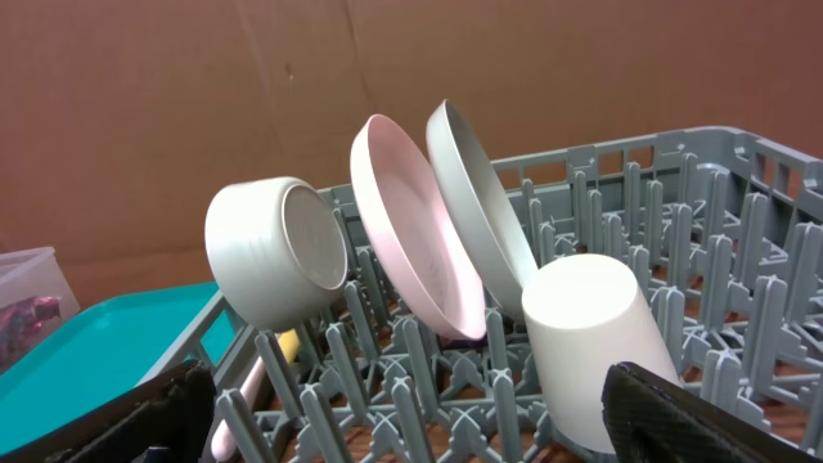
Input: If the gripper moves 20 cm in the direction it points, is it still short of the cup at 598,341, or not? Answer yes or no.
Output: no
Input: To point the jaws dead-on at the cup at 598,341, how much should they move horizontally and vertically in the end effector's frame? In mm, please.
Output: Shift 86 mm to the right and 54 mm down.
